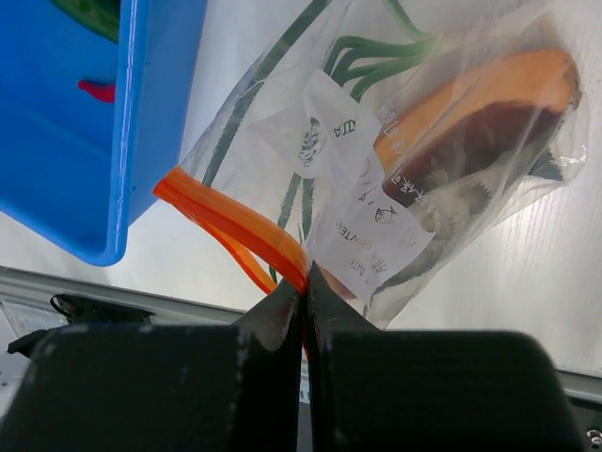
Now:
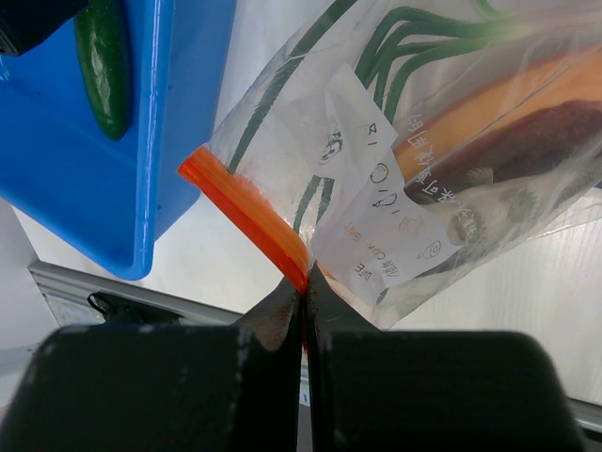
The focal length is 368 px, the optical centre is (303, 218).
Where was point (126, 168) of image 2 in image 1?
[95, 158]
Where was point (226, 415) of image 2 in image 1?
on the gripper
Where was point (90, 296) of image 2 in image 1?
[53, 298]
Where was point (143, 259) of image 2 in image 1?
[116, 243]
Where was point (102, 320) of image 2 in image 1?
[66, 325]
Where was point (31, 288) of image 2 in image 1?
out of view
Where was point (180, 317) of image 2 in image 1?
[151, 315]
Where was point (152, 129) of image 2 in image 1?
[128, 107]
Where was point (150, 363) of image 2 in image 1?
on the gripper
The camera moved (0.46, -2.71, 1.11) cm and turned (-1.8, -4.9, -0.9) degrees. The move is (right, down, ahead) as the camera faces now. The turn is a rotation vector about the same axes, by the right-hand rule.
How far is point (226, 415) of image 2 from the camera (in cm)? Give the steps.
Match in image 1: it moves with the camera, so can't triangulate
Estimated depth ≈ 3.1 cm
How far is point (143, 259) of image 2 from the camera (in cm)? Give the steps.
Match in image 1: (116, 243)
Lens distortion: small
Without the rotation = (116, 243) rotated by (1.8, 4.9, 0.9) degrees = (154, 228)
Shift in y = 228 − 259 = -31 px
Pixels from centre = 228 − 218 = 10 px
Depth = (focal length × move down − pixels from centre × move ahead) ÷ shift = (368 × (-2.71) − 10 × 1.11) ÷ (-31) = (-997.28 − 11.1) ÷ (-31) = -1008.38 ÷ (-31) = 32.5 cm
